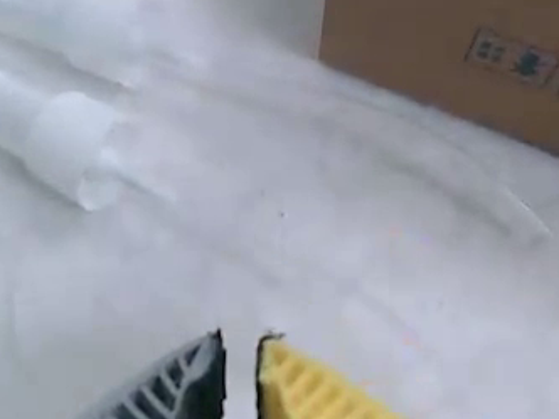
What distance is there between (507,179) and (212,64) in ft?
0.286

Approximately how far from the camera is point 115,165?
20.4cm

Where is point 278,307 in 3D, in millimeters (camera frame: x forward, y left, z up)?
(192, 0, -24)

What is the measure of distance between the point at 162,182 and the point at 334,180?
4.6 centimetres

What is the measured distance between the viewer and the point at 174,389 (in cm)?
11.4

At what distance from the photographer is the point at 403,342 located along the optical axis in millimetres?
188

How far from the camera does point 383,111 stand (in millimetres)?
211

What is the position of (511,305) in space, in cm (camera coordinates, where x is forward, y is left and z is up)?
(19.2, -5.7, -2.4)

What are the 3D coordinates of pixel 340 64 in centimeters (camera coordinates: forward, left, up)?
(21.2, -1.7, 4.0)

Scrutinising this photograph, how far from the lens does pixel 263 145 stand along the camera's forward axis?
0.208 metres

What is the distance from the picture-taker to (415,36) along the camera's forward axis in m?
0.186

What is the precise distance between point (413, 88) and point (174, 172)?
0.224 ft

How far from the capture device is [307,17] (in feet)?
0.735

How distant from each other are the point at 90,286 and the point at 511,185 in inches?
4.42

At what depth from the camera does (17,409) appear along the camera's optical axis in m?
0.186

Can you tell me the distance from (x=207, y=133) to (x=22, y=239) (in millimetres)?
56

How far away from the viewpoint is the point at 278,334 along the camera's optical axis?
19.0 centimetres
